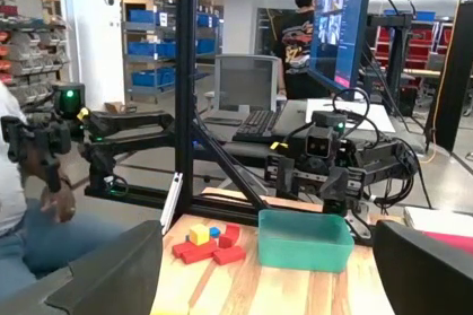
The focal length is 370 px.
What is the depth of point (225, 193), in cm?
99.2
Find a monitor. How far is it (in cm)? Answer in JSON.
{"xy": [339, 22], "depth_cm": 111.3}
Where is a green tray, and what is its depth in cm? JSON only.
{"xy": [312, 233], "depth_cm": 82.6}
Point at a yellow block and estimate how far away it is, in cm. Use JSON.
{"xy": [199, 236], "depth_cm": 74.5}
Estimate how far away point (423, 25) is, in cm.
461.6
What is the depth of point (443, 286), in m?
0.076
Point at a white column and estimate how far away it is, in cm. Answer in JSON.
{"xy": [96, 52], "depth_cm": 347.0}
